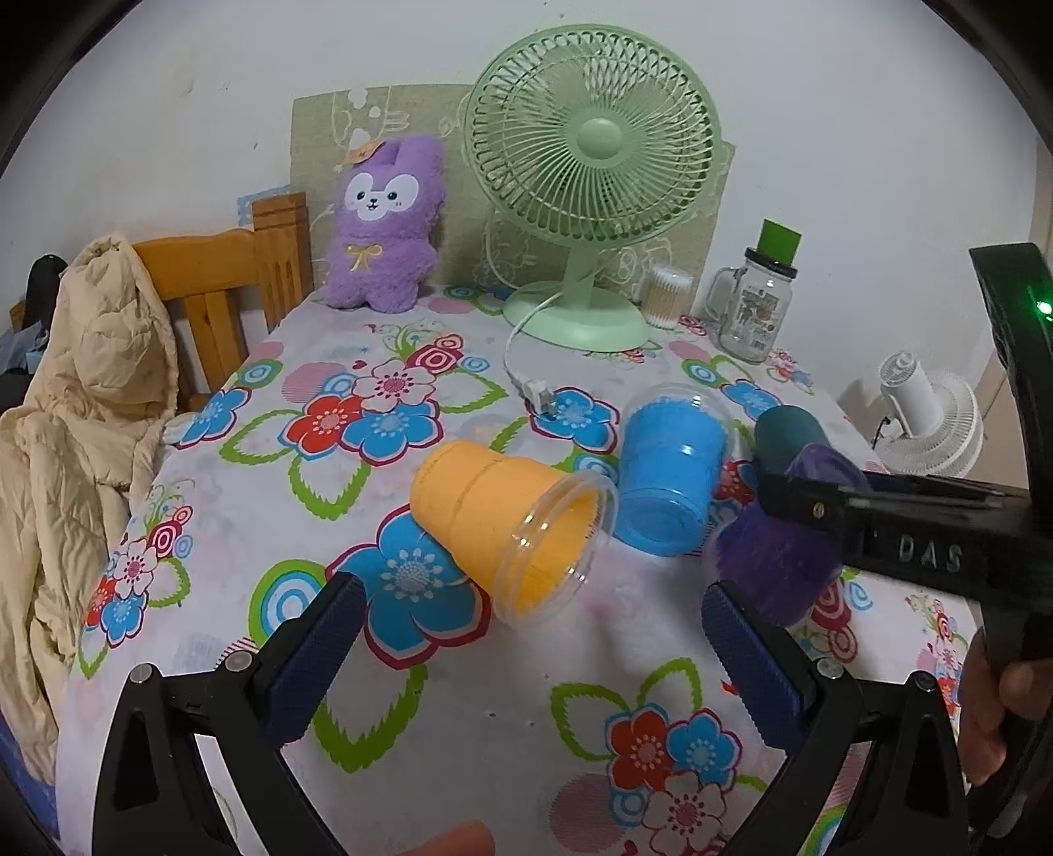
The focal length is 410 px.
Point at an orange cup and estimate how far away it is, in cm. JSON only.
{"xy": [505, 520], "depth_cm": 15.2}
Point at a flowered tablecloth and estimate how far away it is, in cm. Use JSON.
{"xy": [461, 690], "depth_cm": 15.6}
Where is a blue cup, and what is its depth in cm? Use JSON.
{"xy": [672, 475], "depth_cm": 19.9}
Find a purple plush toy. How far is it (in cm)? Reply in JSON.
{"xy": [386, 224], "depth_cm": 36.7}
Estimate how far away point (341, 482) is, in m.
0.234
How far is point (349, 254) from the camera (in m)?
0.380
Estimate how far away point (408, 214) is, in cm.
37.1
